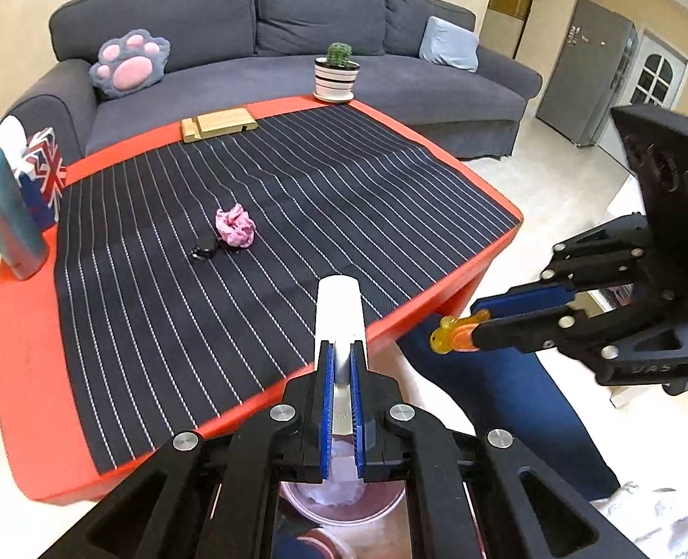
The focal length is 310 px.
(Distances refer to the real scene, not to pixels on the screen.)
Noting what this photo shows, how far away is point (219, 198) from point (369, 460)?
34.1 centimetres

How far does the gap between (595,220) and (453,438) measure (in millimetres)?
2112

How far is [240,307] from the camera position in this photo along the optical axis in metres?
0.26

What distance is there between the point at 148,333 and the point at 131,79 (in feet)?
3.04

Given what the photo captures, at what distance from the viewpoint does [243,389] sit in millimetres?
218

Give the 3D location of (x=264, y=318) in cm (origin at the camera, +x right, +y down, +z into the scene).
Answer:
(-6.8, 3.3, 26.0)

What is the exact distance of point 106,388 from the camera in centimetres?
19.2

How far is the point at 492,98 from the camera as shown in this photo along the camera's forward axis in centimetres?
120.0

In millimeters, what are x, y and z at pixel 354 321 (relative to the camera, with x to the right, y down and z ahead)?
(5, 18, 138)

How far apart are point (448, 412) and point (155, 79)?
1.30 metres

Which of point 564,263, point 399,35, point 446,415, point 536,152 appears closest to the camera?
point 564,263

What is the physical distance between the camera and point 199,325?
0.807ft

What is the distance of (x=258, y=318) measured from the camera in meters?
0.26

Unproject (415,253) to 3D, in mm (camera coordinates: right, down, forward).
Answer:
(79, -28, 336)

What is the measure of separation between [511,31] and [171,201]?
151.03 inches

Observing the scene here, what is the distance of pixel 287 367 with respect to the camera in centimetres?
23.5

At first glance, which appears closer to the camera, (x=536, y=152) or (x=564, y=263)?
(x=564, y=263)

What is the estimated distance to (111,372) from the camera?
0.20 metres

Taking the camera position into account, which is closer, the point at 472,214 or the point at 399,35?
the point at 472,214

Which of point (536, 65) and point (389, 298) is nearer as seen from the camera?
point (389, 298)

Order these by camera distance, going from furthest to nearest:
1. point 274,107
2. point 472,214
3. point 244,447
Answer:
point 274,107 > point 472,214 > point 244,447

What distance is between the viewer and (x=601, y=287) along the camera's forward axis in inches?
5.24

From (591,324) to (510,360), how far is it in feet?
0.92
